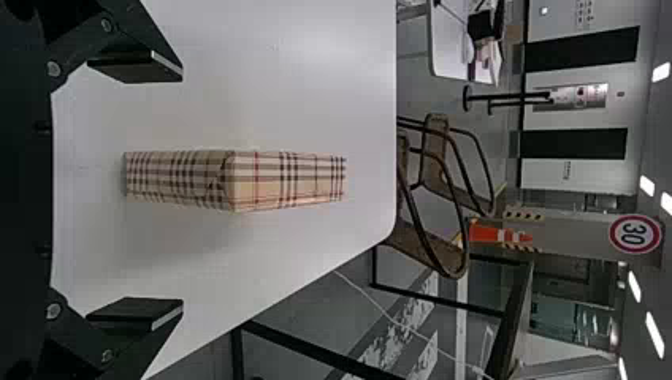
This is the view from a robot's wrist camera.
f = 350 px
Can you tell me whether the spot at pixel (560, 290) or the spot at pixel (222, 30) is closer to the camera?
the spot at pixel (222, 30)

Depth of the spot at pixel (378, 262) from the viewer, in m?
2.30 m

Depth-wise, which is further back, the spot at pixel (441, 290) or the spot at pixel (579, 34)?
the spot at pixel (579, 34)

Does the spot at pixel (584, 62) lie beyond 4.8 m of the camera? Yes or no?
yes

Distance, the spot at pixel (378, 262) to the spot at pixel (579, 34), in m?
8.53 m

Find the depth of the spot at pixel (454, 75). Measure in m.
1.21 m

How far are the spot at pixel (560, 290) and the spot at pixel (454, 75) from each other, in m?
8.49 m

Between the spot at pixel (441, 290) and the spot at pixel (584, 62), what's the distance, in m?
7.29 m

